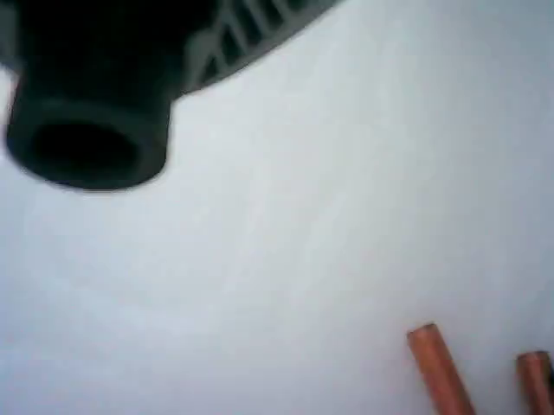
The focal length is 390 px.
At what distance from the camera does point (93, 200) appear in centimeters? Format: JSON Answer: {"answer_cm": 23.7}
